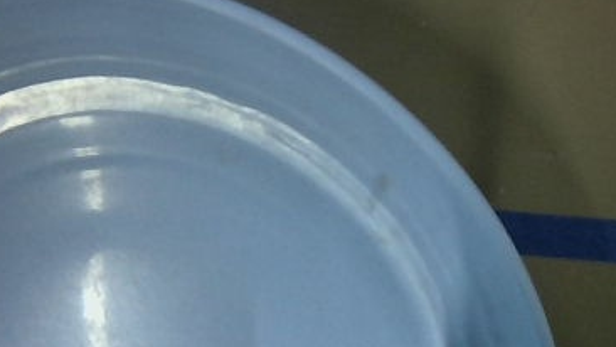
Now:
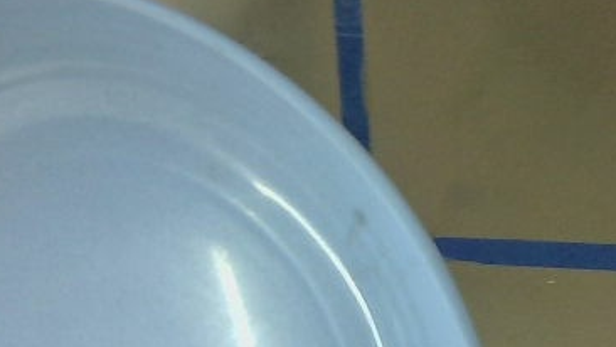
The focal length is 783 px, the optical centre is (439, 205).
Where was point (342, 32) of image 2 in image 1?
out of view
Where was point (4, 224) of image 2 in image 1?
out of view
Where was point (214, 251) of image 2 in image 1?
out of view
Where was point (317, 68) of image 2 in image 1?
out of view
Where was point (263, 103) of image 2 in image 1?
out of view
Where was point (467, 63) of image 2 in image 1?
out of view
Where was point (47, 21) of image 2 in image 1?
out of view
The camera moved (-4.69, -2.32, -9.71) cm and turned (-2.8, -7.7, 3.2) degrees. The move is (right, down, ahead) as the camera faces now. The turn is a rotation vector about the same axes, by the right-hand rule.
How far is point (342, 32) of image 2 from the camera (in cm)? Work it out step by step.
In image 1: out of view, so can't triangulate
Depth ≈ 26.9 cm
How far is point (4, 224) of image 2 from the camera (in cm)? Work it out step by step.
In image 1: out of view, so can't triangulate
Depth ≈ 20.3 cm
